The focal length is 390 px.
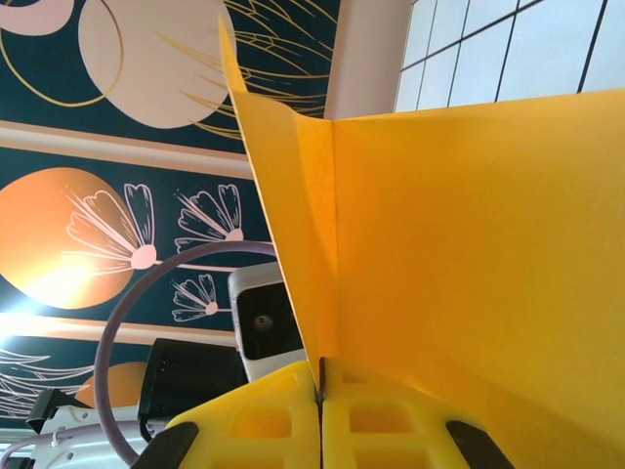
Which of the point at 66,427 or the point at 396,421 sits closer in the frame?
the point at 396,421

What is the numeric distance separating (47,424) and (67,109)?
51.2cm

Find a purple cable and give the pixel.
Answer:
(105, 344)

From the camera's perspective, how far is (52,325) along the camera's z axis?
74.4 centimetres

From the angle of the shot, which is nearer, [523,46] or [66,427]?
[523,46]

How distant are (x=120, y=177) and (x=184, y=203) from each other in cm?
11.8

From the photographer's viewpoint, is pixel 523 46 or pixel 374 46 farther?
pixel 374 46

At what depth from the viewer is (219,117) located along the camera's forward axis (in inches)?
26.26

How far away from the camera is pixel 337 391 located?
0.073 m

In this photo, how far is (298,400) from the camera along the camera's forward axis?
7.0 centimetres

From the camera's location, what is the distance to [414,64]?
569mm

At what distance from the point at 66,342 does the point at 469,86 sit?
82.6 centimetres

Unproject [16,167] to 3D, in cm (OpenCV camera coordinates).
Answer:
(-51.3, -12.3, 66.1)

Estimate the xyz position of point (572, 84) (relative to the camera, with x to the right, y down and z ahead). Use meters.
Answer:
(0.180, -0.106, 0.263)

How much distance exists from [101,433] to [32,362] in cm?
56.3

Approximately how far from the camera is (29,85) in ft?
2.069

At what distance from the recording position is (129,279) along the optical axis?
28.63 inches

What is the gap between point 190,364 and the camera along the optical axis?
0.849 feet
